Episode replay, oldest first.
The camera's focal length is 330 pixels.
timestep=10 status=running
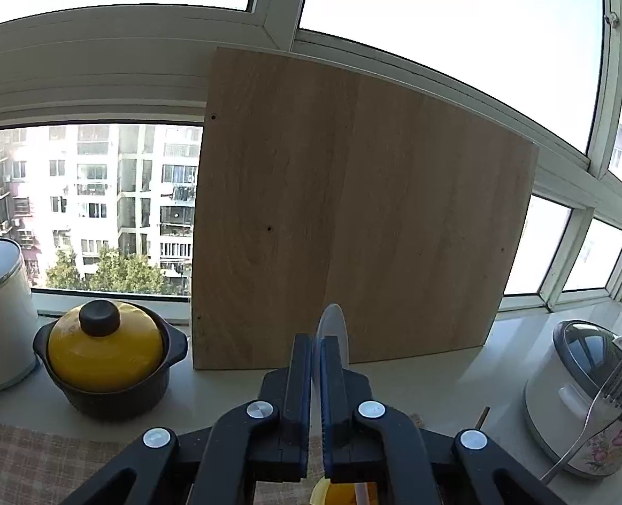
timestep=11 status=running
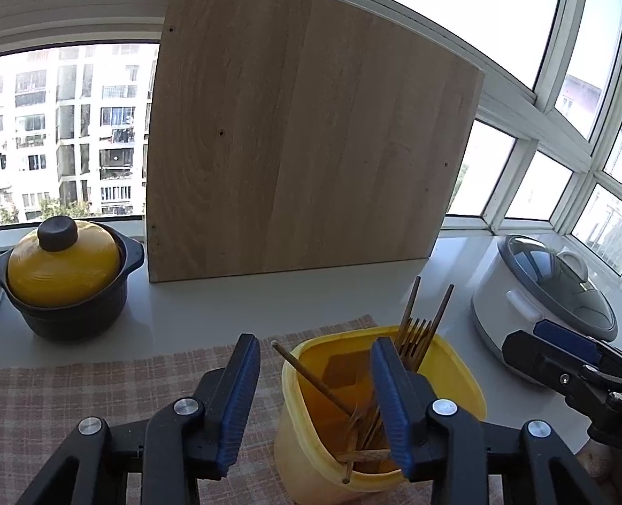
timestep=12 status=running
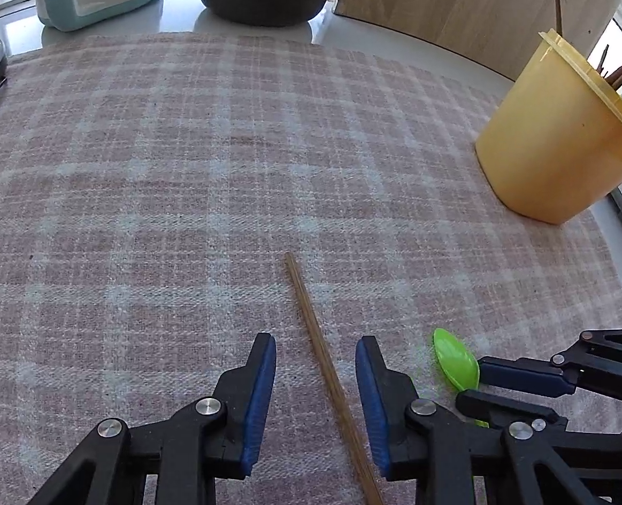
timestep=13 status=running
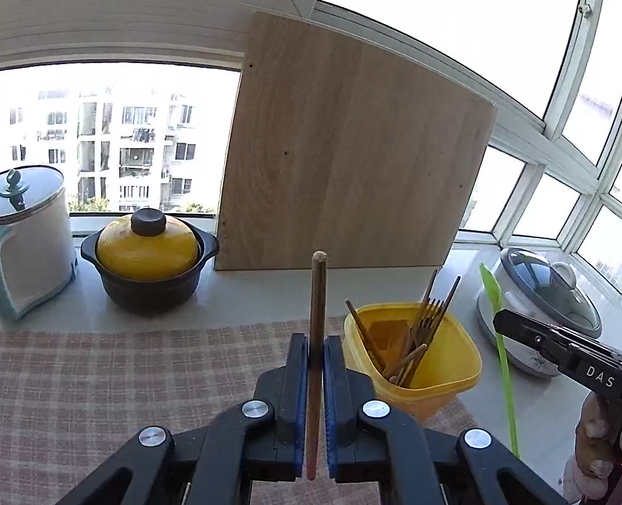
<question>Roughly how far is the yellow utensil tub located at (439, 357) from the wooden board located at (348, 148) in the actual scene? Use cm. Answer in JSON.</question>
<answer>{"value_cm": 35.2}</answer>
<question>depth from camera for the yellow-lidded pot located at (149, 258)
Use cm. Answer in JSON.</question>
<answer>{"value_cm": 38.1}</answer>
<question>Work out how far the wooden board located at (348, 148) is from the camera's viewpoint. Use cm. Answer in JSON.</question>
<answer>{"value_cm": 52.6}</answer>
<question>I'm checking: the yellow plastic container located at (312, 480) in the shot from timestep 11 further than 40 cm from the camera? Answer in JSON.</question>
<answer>{"value": false}</answer>
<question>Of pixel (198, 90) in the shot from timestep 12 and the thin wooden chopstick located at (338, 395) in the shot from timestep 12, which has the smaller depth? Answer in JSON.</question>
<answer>{"value": "thin wooden chopstick located at (338, 395) in the shot from timestep 12"}</answer>
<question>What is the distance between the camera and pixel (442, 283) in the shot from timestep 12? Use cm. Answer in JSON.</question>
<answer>{"value_cm": 18.7}</answer>
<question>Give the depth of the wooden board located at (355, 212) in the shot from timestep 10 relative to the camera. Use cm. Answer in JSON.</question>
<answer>{"value_cm": 41.5}</answer>
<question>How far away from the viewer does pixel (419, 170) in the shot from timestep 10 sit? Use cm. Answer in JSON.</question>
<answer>{"value_cm": 42.2}</answer>
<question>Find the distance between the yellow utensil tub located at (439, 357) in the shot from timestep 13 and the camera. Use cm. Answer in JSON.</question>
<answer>{"value_cm": 36.3}</answer>
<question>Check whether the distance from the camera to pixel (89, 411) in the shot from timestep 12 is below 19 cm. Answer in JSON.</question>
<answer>{"value": true}</answer>
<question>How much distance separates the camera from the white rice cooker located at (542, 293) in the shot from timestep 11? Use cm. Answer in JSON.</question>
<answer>{"value_cm": 37.2}</answer>
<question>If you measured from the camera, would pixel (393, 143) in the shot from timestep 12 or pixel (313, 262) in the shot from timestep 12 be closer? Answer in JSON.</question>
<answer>{"value": "pixel (313, 262) in the shot from timestep 12"}</answer>
